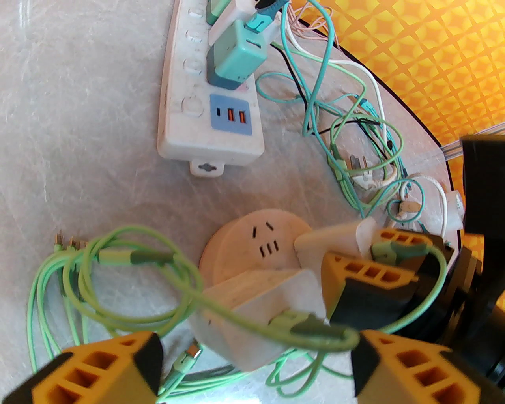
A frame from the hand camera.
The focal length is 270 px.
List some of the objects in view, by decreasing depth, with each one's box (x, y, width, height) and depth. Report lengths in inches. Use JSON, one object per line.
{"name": "white power plug", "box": [387, 201, 34, 27], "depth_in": 12.8}
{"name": "pink cable", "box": [288, 2, 52, 48], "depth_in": 12.2}
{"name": "white cable", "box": [283, 20, 104, 124], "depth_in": 11.9}
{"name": "white power plug", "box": [350, 155, 48, 36], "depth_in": 10.8}
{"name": "round power socket", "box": [199, 209, 113, 78], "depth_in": 7.2}
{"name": "white power strip", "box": [157, 0, 107, 177], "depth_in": 6.8}
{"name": "teal charger", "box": [207, 20, 60, 70], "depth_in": 5.9}
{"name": "white power plug", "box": [294, 217, 84, 65], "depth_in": 5.7}
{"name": "green charging cable", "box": [27, 226, 420, 176], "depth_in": 5.0}

